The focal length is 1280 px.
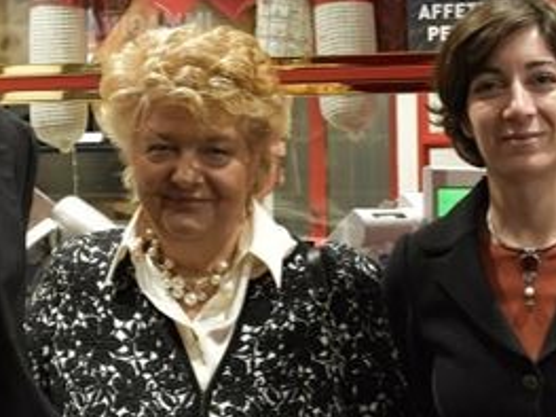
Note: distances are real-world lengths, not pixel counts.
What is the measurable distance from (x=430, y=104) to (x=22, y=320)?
940 mm

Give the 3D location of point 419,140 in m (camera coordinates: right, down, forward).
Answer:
(0.28, -0.13, 2.49)

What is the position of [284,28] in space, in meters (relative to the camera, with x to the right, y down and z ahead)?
(0.01, -0.30, 2.14)

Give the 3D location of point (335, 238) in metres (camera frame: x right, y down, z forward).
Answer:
(0.11, 0.05, 2.31)

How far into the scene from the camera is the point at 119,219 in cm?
249

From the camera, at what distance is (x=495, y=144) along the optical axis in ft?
5.84

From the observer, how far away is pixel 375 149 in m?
2.41

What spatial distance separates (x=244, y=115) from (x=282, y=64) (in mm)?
343

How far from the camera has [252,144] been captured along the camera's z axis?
187cm

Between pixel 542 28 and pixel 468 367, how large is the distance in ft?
1.60

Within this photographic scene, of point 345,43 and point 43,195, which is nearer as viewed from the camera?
point 345,43

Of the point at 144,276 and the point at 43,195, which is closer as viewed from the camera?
the point at 144,276

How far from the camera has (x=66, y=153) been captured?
2.46 metres

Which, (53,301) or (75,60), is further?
(75,60)

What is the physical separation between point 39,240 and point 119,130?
0.55m

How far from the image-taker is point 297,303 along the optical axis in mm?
1827

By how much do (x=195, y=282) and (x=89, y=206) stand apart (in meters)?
0.62

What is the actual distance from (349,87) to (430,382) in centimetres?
54

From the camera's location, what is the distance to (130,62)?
1.86m

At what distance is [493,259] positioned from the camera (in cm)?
183

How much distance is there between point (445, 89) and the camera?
1869mm
